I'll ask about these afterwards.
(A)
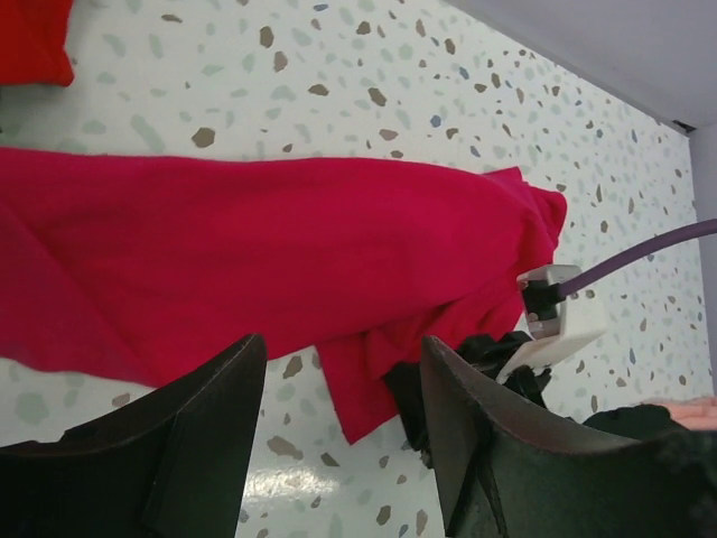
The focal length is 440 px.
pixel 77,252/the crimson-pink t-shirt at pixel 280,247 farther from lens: the crimson-pink t-shirt at pixel 280,247
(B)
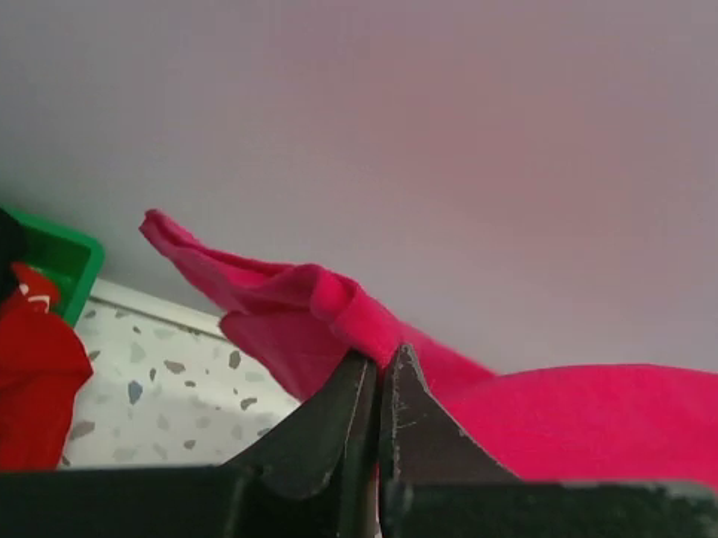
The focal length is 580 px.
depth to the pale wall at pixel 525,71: 358 mm
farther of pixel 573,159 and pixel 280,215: pixel 280,215
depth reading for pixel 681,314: 566 mm
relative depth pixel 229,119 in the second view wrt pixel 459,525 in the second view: 385 mm
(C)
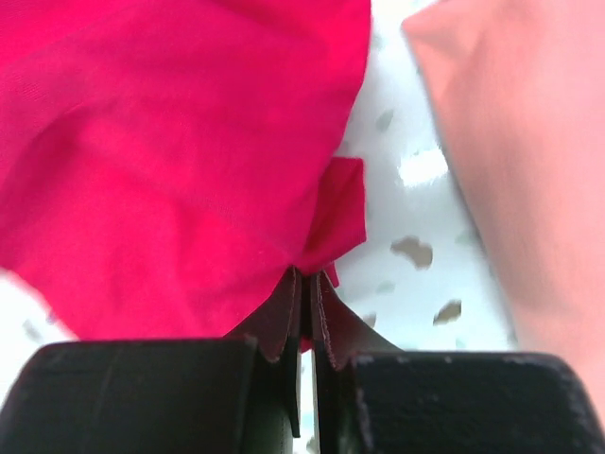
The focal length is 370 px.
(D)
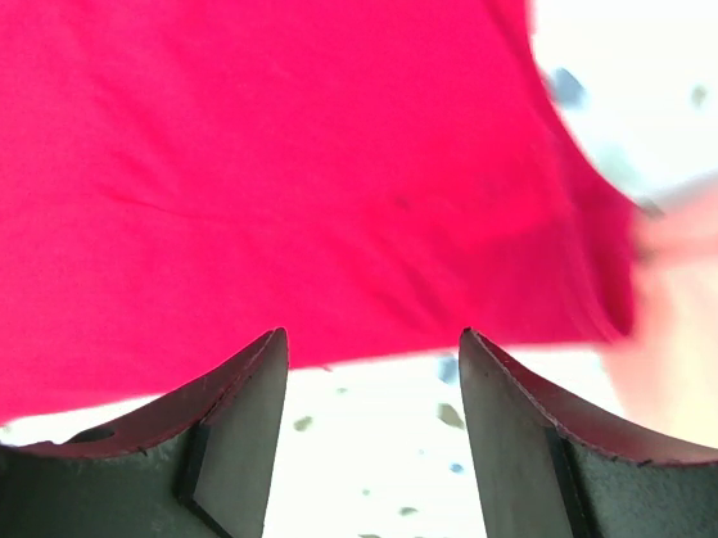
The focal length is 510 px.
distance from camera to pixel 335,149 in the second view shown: 430 mm
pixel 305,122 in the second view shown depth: 412 mm
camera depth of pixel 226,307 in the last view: 268 mm
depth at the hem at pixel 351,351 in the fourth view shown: 256 mm
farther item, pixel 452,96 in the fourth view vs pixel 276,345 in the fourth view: pixel 452,96 in the fourth view
